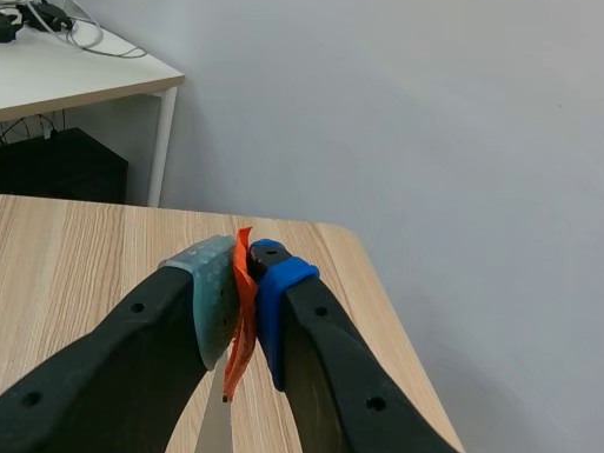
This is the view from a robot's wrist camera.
> Point [64, 193] nearer to the lens than point [539, 219]? Return a boolean.
False
> Along the viewing direction, how far away is point [548, 220]? Measure in centimetres. Round it. Say it as you would aloud.
Eighty-seven centimetres.
> How far away from the viewer does point [465, 433] sit? Measure in centimetres. Round it. Say it as you would aloud.
One hundred twelve centimetres.
> How far does point [502, 90] lie from the point of view of this shot? Measure in centimetres. Round it. Say it as you would aloud.
Eighty-five centimetres.
> Along the viewing direction, how far away is point [314, 257]? Measure in centimetres. Round it. Say it as you would aloud.
Seventy-eight centimetres.
> How far is point [210, 97] from where the picture was taken? Measure in centimetres. Round it. Say it as you would aloud.
One hundred twenty-five centimetres.
> what is distance between point [314, 257] and point [502, 90]
Measure in centimetres. Round it. Say it as you would aloud.
Forty-six centimetres.
